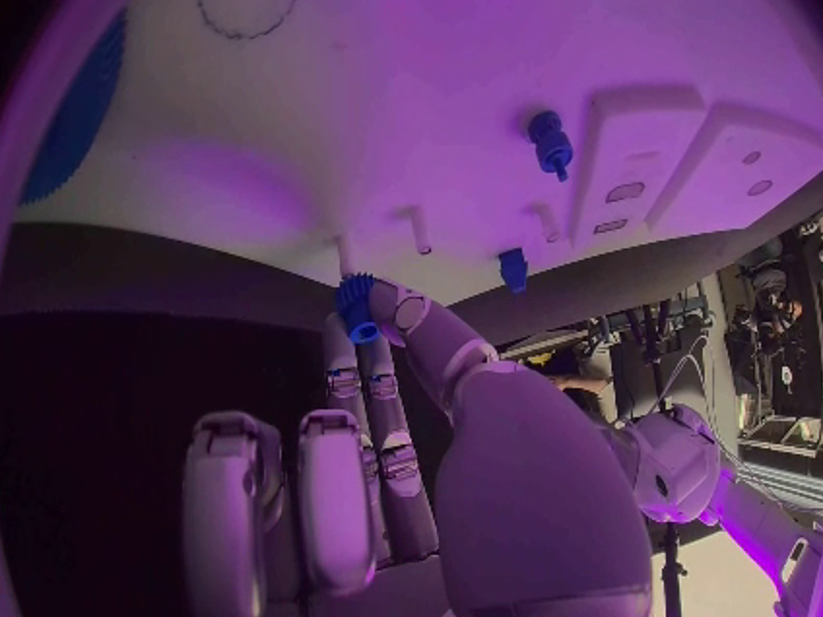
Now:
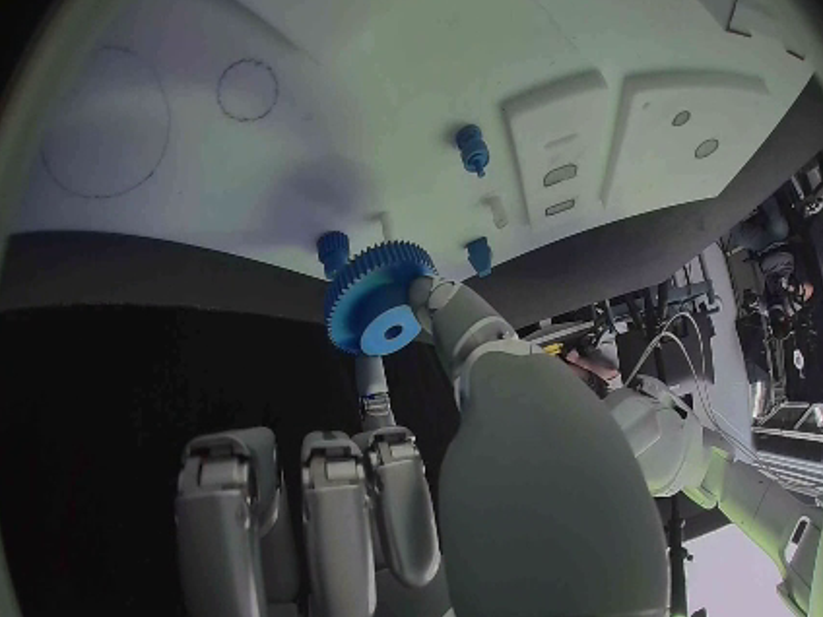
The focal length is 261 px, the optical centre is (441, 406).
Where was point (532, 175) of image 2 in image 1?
[599, 188]
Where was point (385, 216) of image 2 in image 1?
[418, 212]
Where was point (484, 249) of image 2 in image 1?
[518, 261]
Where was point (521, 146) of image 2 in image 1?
[601, 153]
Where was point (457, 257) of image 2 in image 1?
[486, 267]
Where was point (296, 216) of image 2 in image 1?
[302, 202]
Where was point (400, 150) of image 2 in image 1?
[459, 127]
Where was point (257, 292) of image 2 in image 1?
[246, 297]
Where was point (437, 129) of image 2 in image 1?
[512, 109]
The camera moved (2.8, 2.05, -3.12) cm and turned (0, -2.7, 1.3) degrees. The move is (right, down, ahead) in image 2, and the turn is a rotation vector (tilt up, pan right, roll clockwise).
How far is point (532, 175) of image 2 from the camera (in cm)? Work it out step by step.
Match in image 1: (599, 188)
Lens distortion: too large to triangulate
Estimated depth ≈ 12.9 cm
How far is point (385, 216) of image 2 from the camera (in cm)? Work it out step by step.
Match in image 1: (418, 212)
Lens distortion: too large to triangulate
Estimated depth ≈ 14.9 cm
